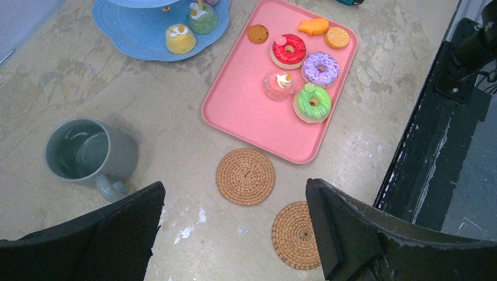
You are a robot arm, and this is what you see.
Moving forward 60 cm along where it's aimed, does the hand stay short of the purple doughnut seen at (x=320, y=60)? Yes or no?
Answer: no
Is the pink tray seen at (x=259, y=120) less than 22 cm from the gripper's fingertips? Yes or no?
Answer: no
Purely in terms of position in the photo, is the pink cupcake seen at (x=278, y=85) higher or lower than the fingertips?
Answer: higher
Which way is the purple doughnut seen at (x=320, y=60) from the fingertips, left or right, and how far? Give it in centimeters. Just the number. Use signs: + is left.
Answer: -13.3
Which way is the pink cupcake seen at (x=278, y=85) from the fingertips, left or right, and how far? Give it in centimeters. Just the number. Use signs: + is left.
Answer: -5.5
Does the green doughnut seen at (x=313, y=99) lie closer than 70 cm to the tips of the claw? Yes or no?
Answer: yes
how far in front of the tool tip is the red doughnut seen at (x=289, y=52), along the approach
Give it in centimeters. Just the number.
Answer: 35.6
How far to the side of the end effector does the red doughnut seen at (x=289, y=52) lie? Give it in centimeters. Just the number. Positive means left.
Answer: -7.7
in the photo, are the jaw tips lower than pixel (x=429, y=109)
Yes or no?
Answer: yes
